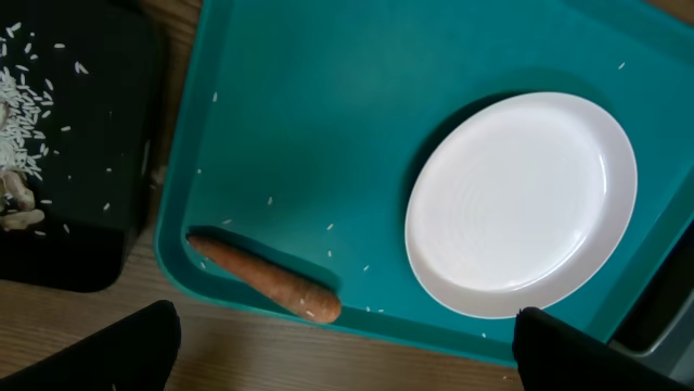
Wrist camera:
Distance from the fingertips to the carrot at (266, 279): 7.2 inches.
